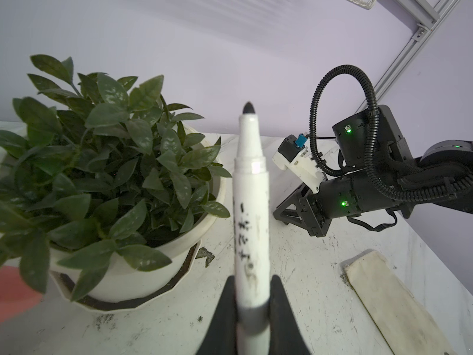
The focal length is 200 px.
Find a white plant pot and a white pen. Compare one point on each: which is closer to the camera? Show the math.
White plant pot: at (124, 284), depth ≈ 18.8 cm
White pen: at (251, 182), depth ≈ 6.5 cm
Compare the depths: 6.5 < 18.8
Answer: white pen
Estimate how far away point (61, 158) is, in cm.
11.5
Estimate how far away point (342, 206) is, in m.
0.289
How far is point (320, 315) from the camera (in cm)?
29.9
